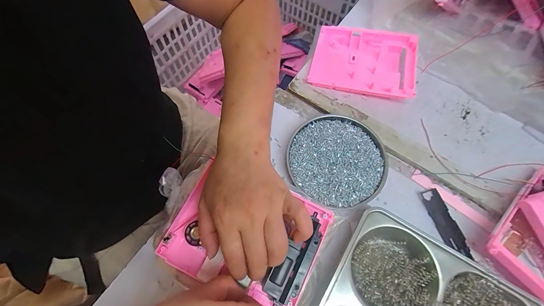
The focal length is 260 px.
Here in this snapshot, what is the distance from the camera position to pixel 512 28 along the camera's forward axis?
436 mm

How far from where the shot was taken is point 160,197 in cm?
40.9

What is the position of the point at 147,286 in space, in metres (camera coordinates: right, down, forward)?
(-0.149, 0.160, 0.306)

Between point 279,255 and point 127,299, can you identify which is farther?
point 127,299

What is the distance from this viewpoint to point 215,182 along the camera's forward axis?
0.257m

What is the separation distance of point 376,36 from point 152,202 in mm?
454

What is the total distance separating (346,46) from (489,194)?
30.5 cm

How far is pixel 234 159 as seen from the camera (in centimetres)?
26.3

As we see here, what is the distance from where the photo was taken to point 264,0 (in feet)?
1.010

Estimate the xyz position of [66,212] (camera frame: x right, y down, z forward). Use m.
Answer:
(-0.293, 0.084, 0.365)

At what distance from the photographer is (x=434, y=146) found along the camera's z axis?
0.376 metres

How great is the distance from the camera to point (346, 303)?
0.927ft

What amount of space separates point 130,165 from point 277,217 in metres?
0.277

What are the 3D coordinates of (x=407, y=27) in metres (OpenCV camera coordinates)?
(0.241, -0.225, 0.456)

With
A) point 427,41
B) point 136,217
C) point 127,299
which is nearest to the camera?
point 127,299

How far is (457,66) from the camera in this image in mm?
415

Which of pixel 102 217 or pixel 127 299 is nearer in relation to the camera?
pixel 127 299

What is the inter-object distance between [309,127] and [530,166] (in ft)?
1.055

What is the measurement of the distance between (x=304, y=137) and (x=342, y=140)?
5.3 cm

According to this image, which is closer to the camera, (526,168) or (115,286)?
(115,286)

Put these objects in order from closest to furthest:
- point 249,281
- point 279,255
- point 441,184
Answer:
point 279,255 < point 249,281 < point 441,184

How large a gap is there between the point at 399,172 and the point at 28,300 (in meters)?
1.025

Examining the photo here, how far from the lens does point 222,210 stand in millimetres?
233
